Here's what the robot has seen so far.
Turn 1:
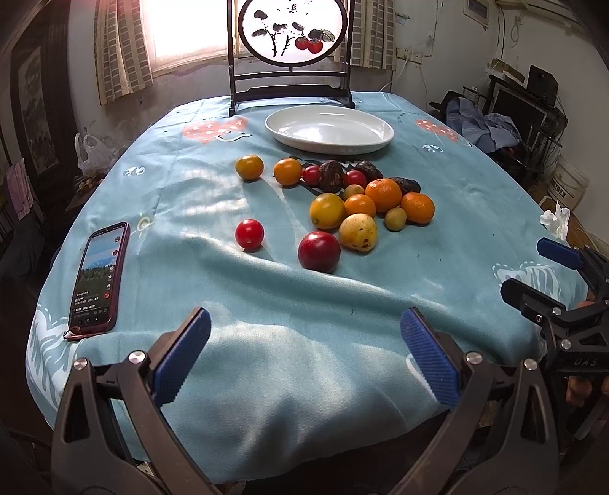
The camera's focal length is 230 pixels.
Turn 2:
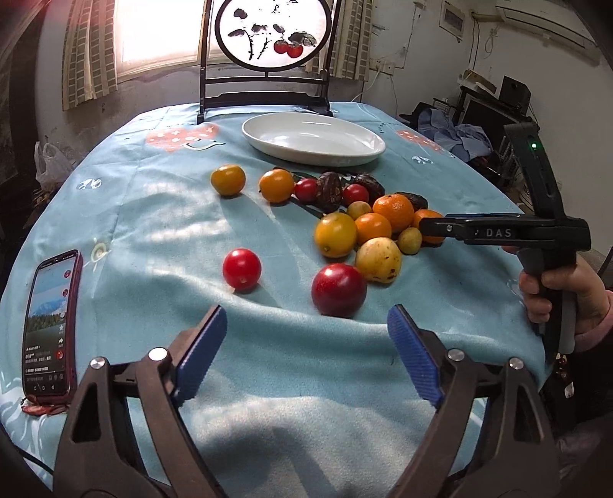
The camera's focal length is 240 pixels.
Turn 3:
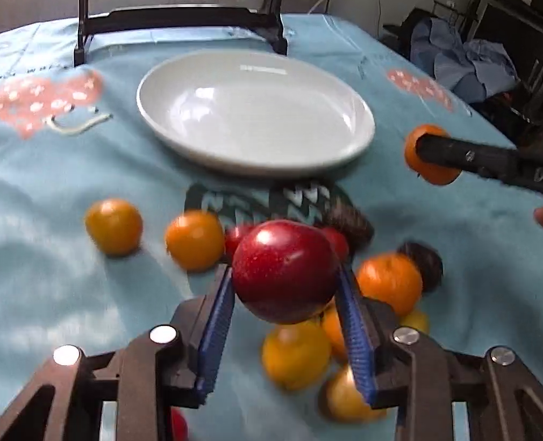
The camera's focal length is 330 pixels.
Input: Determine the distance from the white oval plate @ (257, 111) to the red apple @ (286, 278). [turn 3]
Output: 29.4 centimetres.
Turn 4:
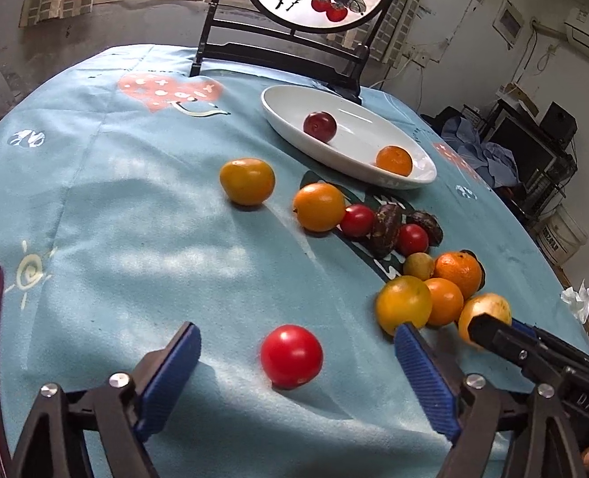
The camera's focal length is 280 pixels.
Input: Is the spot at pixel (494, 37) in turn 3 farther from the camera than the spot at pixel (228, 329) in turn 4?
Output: Yep.
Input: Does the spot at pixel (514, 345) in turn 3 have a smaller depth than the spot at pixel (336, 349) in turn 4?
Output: Nope.
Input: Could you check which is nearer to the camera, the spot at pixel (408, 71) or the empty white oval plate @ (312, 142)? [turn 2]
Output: The empty white oval plate @ (312, 142).
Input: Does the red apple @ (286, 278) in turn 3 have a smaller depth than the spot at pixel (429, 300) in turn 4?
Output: Yep.
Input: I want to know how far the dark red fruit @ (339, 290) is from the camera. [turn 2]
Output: 15.0 centimetres.
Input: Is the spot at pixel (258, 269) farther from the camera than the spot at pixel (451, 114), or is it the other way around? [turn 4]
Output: The spot at pixel (451, 114).
